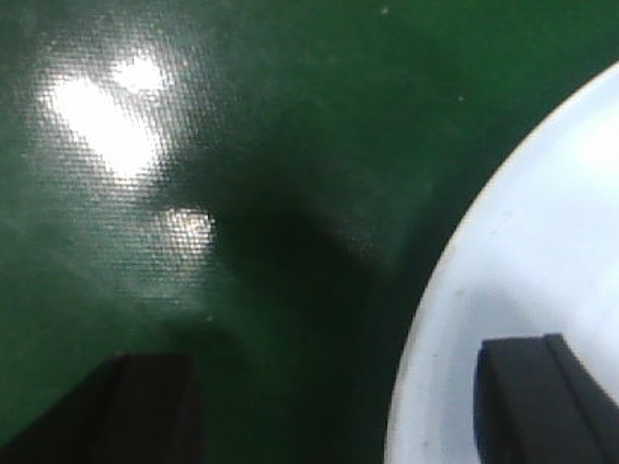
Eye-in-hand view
Q1. Length of the straight line joining the surface at (342, 332) and the surface at (553, 442)?
A1. 7.4 centimeters

Q2. camera to the surface at (508, 0) distance pls
A2. 15.2 centimeters

Q3. how far away is the surface at (88, 422) from the camera in this shot
A3. 9.0 centimeters

Q4. From the camera, how far is the surface at (342, 332)?
A4. 15.6 centimeters

Q5. At what distance from the camera does the surface at (267, 20) appear?
A5. 14.9 centimeters

Q6. Estimate the camera's range to the surface at (553, 442).
A6. 8.4 centimeters

